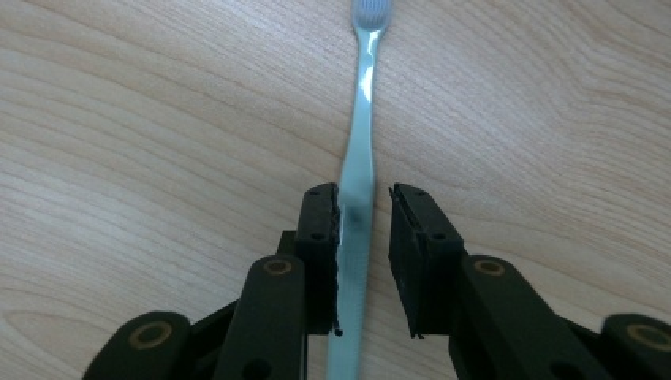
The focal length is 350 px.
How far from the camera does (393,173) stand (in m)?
0.124

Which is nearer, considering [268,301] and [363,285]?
[268,301]

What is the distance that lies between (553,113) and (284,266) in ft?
0.354

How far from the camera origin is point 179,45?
11.8 cm

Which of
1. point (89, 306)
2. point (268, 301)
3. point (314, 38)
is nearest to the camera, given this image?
point (268, 301)

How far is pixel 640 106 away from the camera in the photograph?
11.8 cm

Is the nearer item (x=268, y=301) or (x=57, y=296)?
(x=268, y=301)

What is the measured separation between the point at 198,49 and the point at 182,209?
5.7 cm

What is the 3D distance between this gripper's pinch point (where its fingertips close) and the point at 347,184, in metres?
0.014

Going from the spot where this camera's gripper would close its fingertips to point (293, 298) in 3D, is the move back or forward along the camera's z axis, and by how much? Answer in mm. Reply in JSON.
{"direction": "back", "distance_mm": 51}

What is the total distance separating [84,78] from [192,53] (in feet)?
0.131

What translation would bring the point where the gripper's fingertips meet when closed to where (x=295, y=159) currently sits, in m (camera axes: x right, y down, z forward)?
(-0.023, -0.018, 0.011)

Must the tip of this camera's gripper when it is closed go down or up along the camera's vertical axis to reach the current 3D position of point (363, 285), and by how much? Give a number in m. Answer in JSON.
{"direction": "down", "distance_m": 0.029}

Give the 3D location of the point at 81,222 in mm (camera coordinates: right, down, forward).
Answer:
(-96, 12, 130)

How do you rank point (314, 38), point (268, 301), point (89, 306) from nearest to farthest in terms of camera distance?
point (268, 301) → point (314, 38) → point (89, 306)

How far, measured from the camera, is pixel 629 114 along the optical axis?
0.119 m

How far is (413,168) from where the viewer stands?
0.124 meters

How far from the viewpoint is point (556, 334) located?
0.052 m

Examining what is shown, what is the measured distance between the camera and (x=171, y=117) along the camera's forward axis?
0.400ft

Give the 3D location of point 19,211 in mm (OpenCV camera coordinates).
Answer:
(-120, 8, 130)

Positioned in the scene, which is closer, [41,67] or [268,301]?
[268,301]

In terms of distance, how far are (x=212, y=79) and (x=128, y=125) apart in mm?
35

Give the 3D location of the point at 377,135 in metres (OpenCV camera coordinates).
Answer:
(0.015, -0.019, 0.122)

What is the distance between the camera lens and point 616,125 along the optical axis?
0.393ft

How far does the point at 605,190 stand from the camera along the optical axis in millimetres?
124

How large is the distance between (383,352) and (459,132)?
0.091 m

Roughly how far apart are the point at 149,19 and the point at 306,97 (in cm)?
5.9
